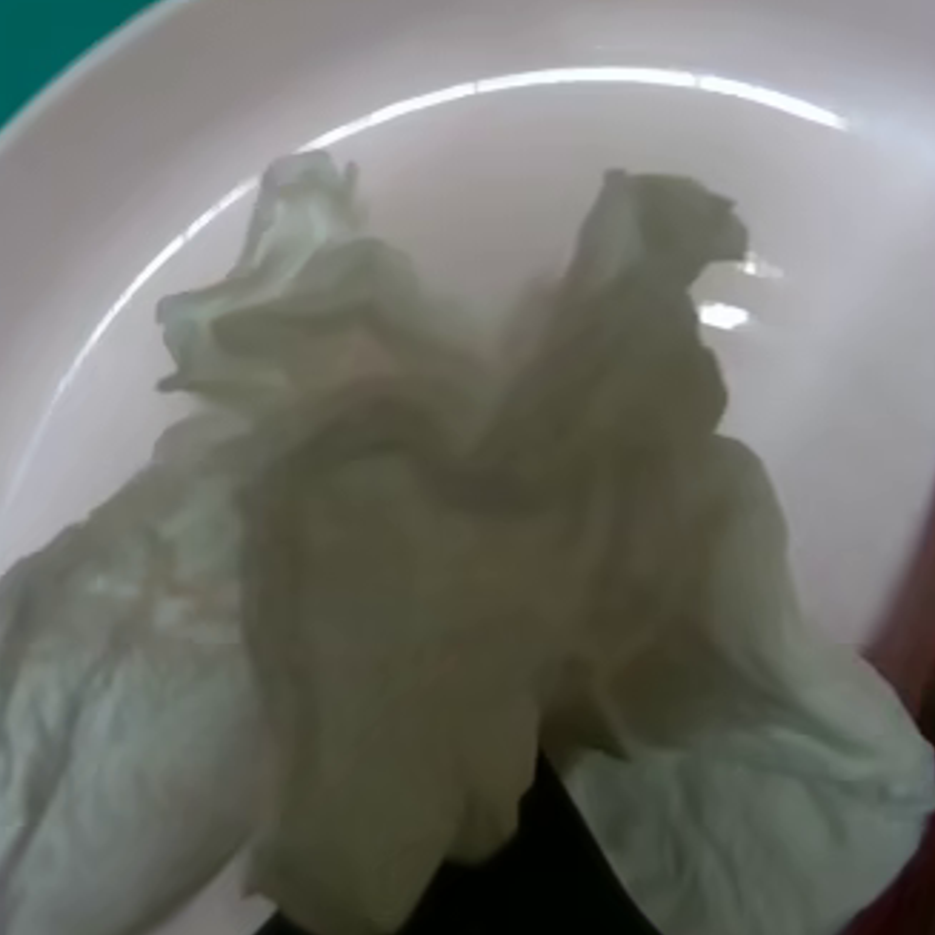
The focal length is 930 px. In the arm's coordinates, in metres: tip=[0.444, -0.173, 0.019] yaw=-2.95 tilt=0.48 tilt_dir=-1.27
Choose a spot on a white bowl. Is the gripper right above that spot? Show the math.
White bowl: at (916, 78)
Where the gripper would land: (464, 716)
Gap right in the image: about 0.049 m
Gap up in the image: about 0.073 m
Image right, in the arm's axes = (cos(yaw), sin(yaw)) = (cos(-2.95), sin(-2.95)) = (-0.982, -0.190)
Image up, in the arm's axes = (-sin(yaw), cos(yaw)) = (0.190, -0.982)
Move = gap right * image right + gap up * image up = 0.049 * (-0.982, -0.190) + 0.073 * (0.190, -0.982) = (-0.034, -0.081) m
New position = tip + move = (0.444, -0.173) + (-0.034, -0.081) = (0.410, -0.254) m
Length of the move = sqrt((-0.034)^2 + (-0.081)^2) = 0.088 m
Lined up (within 0.02 m)? 0.088 >= 0.02, so no
